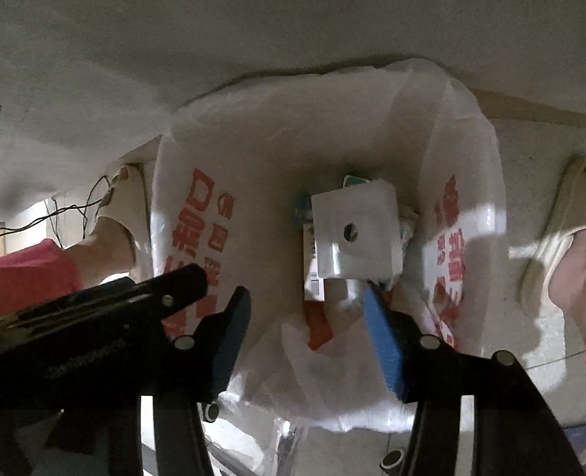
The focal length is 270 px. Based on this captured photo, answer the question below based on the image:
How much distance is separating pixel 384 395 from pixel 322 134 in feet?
0.647

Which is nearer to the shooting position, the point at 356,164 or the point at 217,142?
the point at 217,142

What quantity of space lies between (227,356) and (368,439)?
0.441 meters

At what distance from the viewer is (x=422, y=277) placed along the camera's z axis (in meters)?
0.252

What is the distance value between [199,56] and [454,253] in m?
0.201

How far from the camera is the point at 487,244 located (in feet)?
0.389

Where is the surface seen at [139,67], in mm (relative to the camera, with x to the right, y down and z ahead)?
(-76, -80, 93)

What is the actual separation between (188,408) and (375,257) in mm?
249

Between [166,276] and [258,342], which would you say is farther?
[258,342]

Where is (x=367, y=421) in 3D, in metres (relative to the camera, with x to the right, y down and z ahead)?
(0.045, 0.118, 0.137)

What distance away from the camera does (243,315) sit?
113mm

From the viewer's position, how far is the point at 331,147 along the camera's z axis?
225 millimetres

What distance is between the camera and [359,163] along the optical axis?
25.8 centimetres

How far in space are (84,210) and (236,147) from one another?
2.135ft

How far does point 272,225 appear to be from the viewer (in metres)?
0.315

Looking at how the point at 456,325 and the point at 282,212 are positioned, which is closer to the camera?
the point at 456,325

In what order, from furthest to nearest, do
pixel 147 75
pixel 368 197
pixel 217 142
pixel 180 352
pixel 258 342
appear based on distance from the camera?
pixel 368 197, pixel 258 342, pixel 217 142, pixel 147 75, pixel 180 352

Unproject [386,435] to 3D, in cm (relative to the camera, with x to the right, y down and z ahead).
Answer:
(15.4, 34.7, 34.9)

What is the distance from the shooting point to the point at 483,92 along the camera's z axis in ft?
0.397

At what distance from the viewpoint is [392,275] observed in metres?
0.269

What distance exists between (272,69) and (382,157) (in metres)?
0.141

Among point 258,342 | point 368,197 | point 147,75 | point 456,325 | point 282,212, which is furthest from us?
point 282,212

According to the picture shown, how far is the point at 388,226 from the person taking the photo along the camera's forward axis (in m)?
0.266
